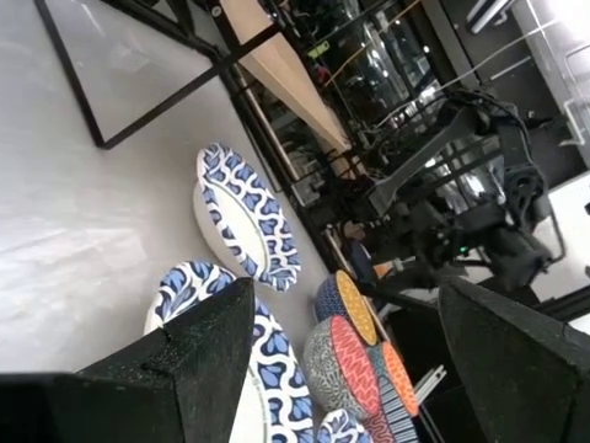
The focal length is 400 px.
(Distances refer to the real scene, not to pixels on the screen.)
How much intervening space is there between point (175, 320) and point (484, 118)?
74.7 centimetres

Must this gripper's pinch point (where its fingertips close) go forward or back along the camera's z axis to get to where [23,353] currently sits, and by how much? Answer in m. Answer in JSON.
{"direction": "forward", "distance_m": 0.095}

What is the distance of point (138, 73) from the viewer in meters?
0.461

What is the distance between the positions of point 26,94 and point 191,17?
452 millimetres

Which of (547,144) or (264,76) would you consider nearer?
(264,76)

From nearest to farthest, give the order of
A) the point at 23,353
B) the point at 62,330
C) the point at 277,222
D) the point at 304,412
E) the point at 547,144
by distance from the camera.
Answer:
the point at 23,353 → the point at 62,330 → the point at 304,412 → the point at 277,222 → the point at 547,144

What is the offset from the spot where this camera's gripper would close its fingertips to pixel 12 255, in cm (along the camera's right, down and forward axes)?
(-17.1, -0.1, 11.7)

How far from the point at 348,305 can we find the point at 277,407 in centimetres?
24.8

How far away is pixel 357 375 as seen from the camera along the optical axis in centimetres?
44.7

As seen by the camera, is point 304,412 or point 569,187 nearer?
point 304,412

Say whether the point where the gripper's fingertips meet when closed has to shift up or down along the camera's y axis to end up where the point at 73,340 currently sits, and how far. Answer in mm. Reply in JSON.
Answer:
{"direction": "down", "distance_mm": 48}

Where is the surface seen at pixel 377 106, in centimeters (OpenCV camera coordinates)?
(84.9, -117.0, 403.3)

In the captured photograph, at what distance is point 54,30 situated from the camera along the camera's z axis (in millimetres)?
359

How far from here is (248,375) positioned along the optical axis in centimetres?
34.9

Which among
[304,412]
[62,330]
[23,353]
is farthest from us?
[304,412]

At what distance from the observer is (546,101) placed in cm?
413.2

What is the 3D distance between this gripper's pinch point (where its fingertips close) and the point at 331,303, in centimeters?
46.1

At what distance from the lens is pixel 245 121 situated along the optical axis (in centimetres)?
75.7

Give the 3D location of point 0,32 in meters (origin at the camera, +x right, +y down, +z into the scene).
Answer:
(-0.218, -0.140, 0.303)

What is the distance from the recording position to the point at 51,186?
27.3 cm

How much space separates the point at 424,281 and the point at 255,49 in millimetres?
417

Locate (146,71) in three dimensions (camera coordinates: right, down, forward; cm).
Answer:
(-17.6, -17.8, 48.2)

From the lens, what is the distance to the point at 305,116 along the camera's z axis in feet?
1.537

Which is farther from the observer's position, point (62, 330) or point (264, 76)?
point (264, 76)

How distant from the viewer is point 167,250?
1.155 ft

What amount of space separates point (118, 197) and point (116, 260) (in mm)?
62

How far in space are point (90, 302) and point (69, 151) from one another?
122mm
